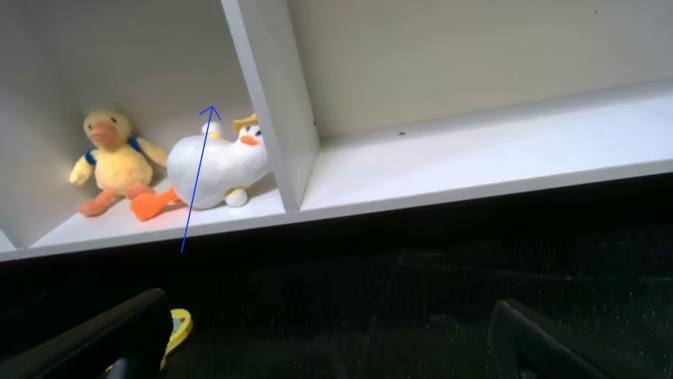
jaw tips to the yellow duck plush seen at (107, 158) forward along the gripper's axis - 31cm
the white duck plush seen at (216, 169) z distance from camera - 33cm
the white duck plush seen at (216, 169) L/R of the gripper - left
